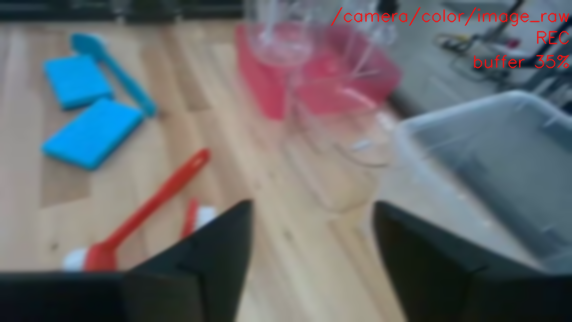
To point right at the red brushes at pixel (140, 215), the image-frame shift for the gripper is down.
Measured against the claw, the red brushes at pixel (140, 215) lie left.
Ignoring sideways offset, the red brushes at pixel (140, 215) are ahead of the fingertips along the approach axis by 170 mm.
